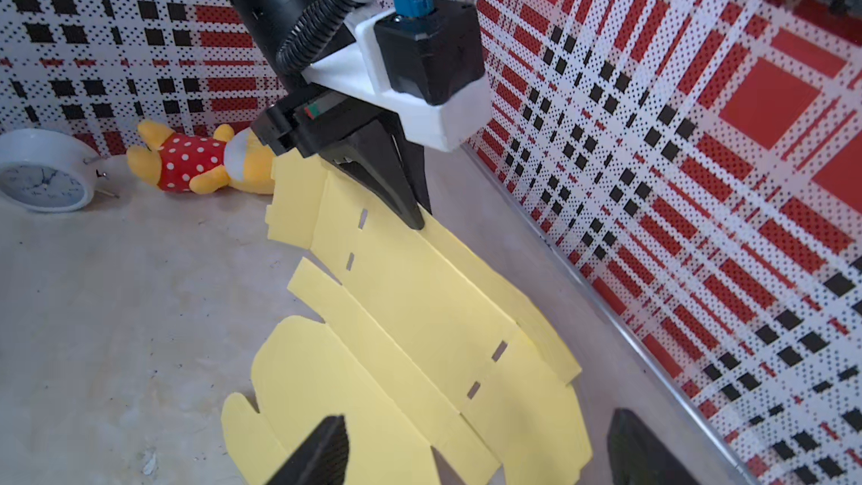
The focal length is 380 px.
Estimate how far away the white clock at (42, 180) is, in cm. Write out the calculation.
True size ≈ 9.6 cm
Edge pixels: (36, 211), (53, 130)
Size in the image = √((53 - 36)² + (211 - 130)²) = 83 px
Depth = focal length · true size / size in the image = 380 · 9.6 / 83 = 44.0 cm
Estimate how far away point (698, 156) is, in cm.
49.5
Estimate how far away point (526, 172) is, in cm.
74.6
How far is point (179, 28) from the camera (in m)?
0.536
